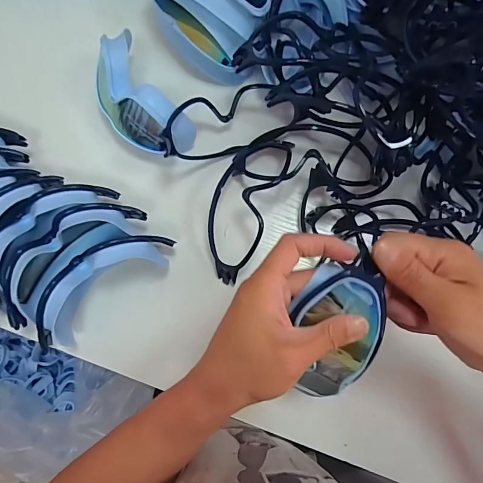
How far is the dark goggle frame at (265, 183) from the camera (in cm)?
37.0
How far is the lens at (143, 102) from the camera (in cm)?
36.9
